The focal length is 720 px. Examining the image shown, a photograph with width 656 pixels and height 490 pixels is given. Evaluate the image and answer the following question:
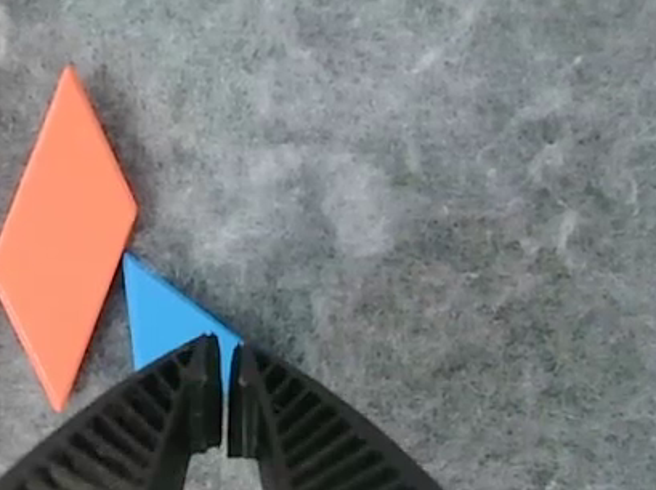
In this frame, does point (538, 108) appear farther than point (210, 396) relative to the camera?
Yes

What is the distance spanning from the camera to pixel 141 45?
165 millimetres

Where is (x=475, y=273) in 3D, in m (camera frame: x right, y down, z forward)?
(0.035, 0.007, 0.174)

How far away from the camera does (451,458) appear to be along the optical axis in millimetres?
173

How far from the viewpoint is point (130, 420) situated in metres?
0.108

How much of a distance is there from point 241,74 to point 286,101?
0.040 ft

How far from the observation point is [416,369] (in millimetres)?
172

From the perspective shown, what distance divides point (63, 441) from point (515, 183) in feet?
0.390

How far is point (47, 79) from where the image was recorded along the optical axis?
16.2 centimetres

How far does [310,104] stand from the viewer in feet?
0.556

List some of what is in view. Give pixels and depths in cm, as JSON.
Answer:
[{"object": "light blue triangle", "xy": [166, 319], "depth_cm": 15.8}, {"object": "orange parallelogram", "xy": [61, 234], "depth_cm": 15.5}]

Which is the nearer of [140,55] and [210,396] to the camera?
[210,396]

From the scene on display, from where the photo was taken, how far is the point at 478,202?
17.4cm

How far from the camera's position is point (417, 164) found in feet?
0.565

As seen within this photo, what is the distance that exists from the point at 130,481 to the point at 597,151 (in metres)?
0.134

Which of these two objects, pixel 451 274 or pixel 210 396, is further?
pixel 451 274

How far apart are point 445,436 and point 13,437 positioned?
99mm

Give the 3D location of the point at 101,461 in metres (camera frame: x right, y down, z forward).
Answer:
(-0.031, 0.030, 0.097)
